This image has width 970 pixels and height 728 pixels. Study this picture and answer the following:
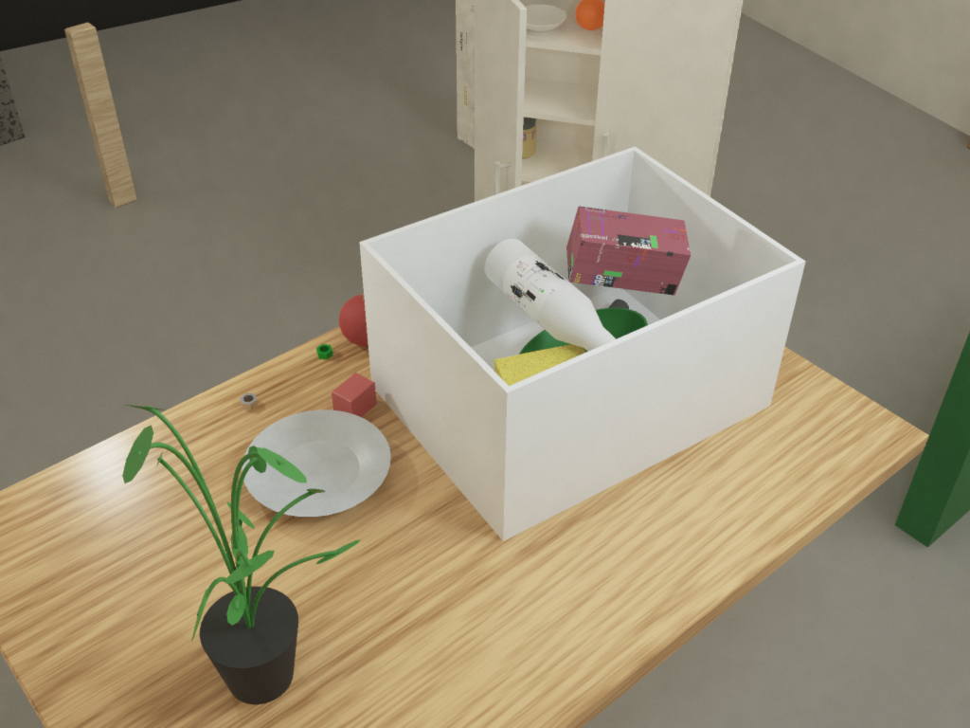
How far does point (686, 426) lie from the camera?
1.260 metres

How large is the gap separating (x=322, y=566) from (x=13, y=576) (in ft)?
1.064

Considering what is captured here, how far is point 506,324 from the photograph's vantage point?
4.717 ft

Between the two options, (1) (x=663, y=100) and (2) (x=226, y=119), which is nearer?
(1) (x=663, y=100)

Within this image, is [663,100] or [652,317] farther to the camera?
[663,100]

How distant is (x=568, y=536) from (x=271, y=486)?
341 mm

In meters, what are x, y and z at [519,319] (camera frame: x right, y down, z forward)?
(0.046, -0.059, 1.447)

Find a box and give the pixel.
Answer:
[627,250]

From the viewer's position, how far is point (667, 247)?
1.229 meters

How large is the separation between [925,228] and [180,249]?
2.064 meters

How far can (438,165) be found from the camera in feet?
10.745

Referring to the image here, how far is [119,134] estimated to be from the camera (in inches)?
117.04

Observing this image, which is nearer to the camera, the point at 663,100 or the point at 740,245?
the point at 740,245

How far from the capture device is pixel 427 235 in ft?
4.163

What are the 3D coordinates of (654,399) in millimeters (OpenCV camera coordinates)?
(186, 39, 1189)

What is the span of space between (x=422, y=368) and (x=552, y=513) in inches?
8.53

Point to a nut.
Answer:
[248,404]

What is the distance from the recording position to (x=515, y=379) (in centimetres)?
119.4

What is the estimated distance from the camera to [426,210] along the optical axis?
10.123ft
